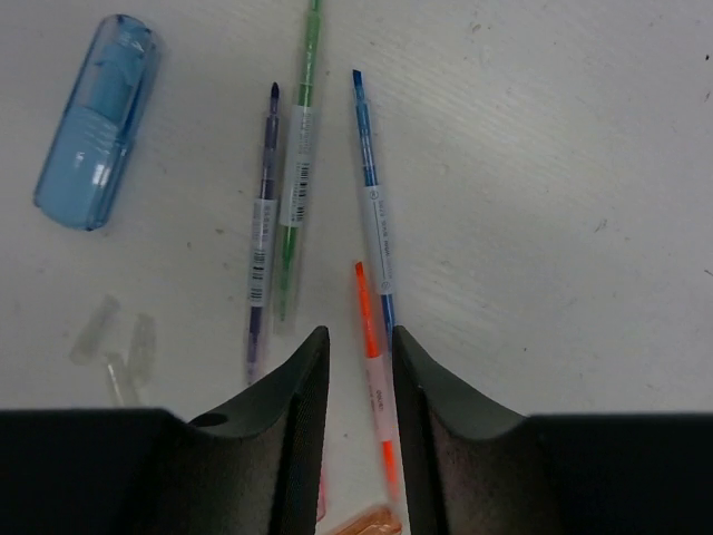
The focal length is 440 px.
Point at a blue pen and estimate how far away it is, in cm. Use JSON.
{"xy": [374, 200], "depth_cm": 18.6}
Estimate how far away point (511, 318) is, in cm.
20.9
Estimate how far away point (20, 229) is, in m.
0.189
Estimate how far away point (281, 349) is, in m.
0.210
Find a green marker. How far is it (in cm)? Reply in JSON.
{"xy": [301, 138], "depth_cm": 17.5}
